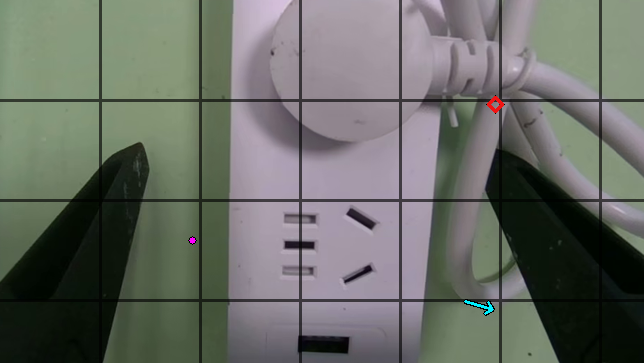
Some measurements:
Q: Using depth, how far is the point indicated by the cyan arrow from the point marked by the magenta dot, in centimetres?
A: approx 9.7 cm
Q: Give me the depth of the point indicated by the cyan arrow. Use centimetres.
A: About 14.8 cm from the camera.
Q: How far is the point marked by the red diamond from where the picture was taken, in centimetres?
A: Maybe 10.3 cm.
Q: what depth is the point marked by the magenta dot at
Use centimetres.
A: That's 13.5 cm.
